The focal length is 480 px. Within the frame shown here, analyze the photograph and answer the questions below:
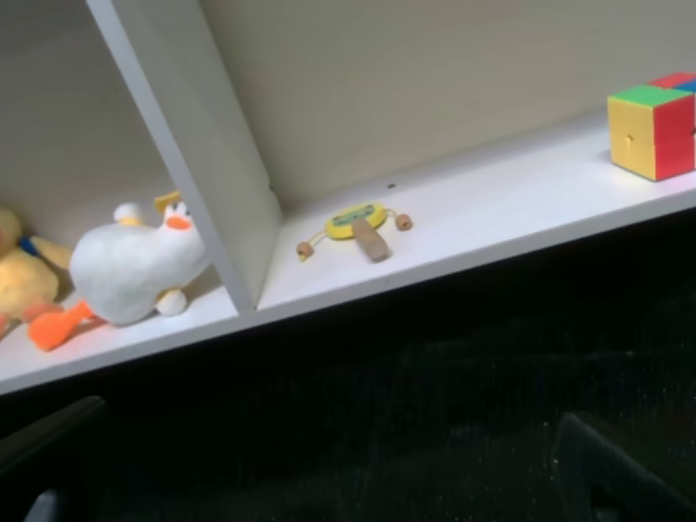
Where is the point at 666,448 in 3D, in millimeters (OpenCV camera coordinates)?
(166, 98, 248)

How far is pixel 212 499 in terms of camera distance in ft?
1.016

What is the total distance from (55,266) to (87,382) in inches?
5.08

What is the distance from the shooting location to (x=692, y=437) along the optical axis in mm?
249

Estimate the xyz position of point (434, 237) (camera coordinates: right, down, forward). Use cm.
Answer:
(6.1, -1.7, 33.8)

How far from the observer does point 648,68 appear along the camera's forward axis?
0.452m

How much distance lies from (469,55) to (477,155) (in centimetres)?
9.2

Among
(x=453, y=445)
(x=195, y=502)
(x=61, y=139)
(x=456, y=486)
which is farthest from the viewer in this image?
(x=61, y=139)

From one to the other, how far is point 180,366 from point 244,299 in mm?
193

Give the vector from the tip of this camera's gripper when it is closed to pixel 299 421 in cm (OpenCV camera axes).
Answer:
(-3.4, 8.7, 25.0)

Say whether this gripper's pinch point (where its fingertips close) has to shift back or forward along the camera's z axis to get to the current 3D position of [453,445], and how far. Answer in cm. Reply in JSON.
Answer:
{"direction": "forward", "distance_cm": 19.0}

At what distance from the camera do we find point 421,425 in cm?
31.2

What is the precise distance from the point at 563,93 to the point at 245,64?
0.993 ft

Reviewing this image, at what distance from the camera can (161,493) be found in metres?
0.327

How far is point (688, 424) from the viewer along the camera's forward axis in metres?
0.256

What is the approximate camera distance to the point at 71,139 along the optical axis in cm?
43.0

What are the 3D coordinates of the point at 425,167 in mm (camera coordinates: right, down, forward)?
(77, -93, 473)

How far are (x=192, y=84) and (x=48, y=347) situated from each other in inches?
9.04

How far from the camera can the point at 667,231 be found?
1.342 feet

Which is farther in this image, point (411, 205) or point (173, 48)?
point (411, 205)

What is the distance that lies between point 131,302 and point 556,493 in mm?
298

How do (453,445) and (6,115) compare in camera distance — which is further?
(6,115)

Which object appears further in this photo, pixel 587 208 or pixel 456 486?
pixel 587 208

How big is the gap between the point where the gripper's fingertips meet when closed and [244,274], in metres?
0.232

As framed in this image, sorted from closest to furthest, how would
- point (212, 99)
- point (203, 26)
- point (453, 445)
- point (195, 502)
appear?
point (453, 445) < point (195, 502) < point (212, 99) < point (203, 26)

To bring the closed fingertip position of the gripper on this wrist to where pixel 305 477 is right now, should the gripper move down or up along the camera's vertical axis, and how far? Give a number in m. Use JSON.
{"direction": "down", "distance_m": 0.108}

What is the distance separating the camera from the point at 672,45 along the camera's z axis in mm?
443
